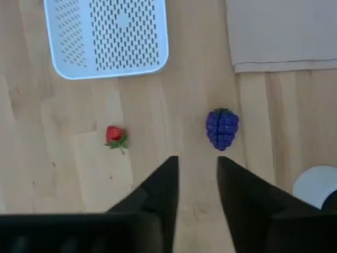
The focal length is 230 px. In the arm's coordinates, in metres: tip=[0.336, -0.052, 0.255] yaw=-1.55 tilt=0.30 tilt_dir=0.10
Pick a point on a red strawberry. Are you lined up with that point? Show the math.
Red strawberry: pixel (114, 135)
Where the gripper would land: (190, 132)
Gap right in the image: about -0.118 m
Gap up in the image: about -0.003 m
Image right, in the arm's axes = (cos(yaw), sin(yaw)) = (cos(-1.55), sin(-1.55)) = (0.021, -1.000)
Image up, in the arm's axes = (-sin(yaw), cos(yaw)) = (1.000, 0.021)
Move = gap right * image right + gap up * image up = -0.118 * (0.021, -1.000) + (-0.003) * (1.000, 0.021) = (-0.005, 0.118) m
New position = tip + move = (0.336, -0.052) + (-0.005, 0.118) = (0.331, 0.066) m
Length of the move = sqrt((-0.005)^2 + 0.118^2) = 0.118 m
Lined up (within 0.02 m)? 0.118 >= 0.02, so no
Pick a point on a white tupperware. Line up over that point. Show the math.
White tupperware: pixel (107, 36)
Where the gripper would land: (190, 132)
Gap right in the image: about -0.133 m
Gap up in the image: about 0.154 m
Image right, in the arm's axes = (cos(yaw), sin(yaw)) = (cos(-1.55), sin(-1.55)) = (0.021, -1.000)
Image up, in the arm's axes = (-sin(yaw), cos(yaw)) = (1.000, 0.021)
Move = gap right * image right + gap up * image up = -0.133 * (0.021, -1.000) + 0.154 * (1.000, 0.021) = (0.151, 0.136) m
New position = tip + move = (0.336, -0.052) + (0.151, 0.136) = (0.487, 0.084) m
Length of the move = sqrt(0.151^2 + 0.136^2) = 0.203 m
Already lined up (within 0.02 m)? 0.203 >= 0.02, so no
